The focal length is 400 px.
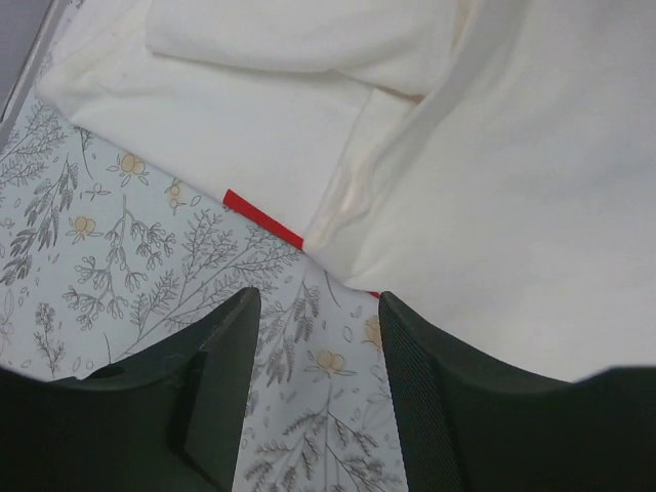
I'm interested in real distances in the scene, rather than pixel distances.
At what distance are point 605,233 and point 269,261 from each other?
0.19 meters

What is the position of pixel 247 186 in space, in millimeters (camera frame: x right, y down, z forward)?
(-47, -42, 263)

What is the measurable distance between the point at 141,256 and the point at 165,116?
9.9 cm

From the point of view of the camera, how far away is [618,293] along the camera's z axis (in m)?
0.21

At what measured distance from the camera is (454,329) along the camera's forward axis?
233 millimetres

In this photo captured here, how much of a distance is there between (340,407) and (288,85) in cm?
20.6

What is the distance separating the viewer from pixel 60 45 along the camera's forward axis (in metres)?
0.30

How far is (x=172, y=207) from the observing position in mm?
275

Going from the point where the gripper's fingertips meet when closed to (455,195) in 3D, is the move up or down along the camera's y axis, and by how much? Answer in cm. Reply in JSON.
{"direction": "up", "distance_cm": 5.0}

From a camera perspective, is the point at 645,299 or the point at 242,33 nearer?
the point at 645,299

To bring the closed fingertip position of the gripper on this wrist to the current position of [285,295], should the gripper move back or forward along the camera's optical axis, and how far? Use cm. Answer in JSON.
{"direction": "forward", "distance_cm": 10.6}

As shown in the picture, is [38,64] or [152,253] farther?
[38,64]

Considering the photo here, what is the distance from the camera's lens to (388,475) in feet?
0.78

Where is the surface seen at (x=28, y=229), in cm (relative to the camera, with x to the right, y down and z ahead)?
(-22.1, -1.6, 30.1)

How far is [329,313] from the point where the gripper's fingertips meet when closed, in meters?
0.10

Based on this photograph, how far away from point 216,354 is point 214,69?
23.7 cm

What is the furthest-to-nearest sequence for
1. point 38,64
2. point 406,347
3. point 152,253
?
1. point 38,64
2. point 152,253
3. point 406,347

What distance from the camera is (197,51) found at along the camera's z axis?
26.8 cm

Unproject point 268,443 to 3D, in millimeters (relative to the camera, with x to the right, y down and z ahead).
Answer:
(-33, 124, 255)

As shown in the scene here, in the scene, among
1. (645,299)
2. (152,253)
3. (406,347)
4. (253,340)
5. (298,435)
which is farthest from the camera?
(152,253)

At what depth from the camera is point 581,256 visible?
21.9cm

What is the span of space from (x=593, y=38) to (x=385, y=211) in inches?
5.85

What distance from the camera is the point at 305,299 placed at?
0.829 feet

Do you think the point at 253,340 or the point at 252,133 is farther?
the point at 252,133

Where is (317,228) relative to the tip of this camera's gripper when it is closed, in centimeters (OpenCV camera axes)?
(0.0, -3.1, 10.3)

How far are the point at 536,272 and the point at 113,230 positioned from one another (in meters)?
0.28

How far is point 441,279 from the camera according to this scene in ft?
0.77
